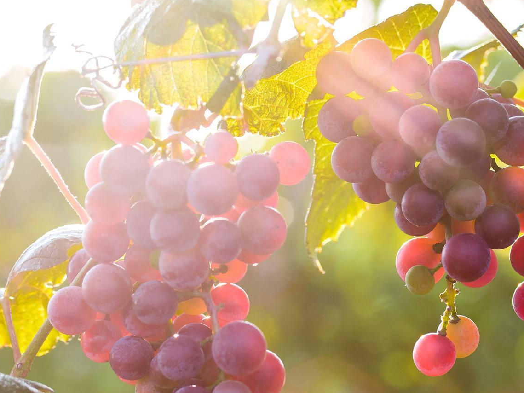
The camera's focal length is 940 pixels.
- depth reading for the green grape leaf at (326, 184): 37.6 centimeters
- which nearer the grape stem at (55, 177) vs the surface at (178, 215): the surface at (178, 215)
- 3D dist the green grape leaf at (326, 184) to the grape bunch at (180, 280): 9.3 centimeters
- 3D distance between the grape stem at (55, 177) and the surface at (166, 89): 5.6 centimeters
- the grape bunch at (180, 280) z distance from camera: 31.1 centimeters
- line length the surface at (178, 215) to the surface at (373, 95): 8.0 centimeters
- range to the surface at (432, 173): 31.1 centimeters
- depth of the surface at (373, 95): 32.3 centimeters
